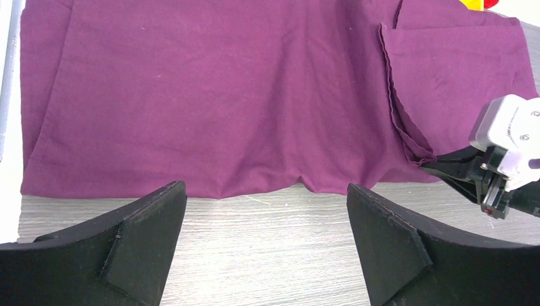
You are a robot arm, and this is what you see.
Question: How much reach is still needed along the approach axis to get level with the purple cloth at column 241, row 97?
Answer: 21.5 cm.

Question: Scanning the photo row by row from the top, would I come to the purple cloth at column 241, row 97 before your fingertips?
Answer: Yes.

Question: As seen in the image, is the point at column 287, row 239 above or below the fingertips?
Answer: Below.

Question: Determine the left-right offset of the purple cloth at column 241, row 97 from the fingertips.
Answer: 3.6 cm to the left.

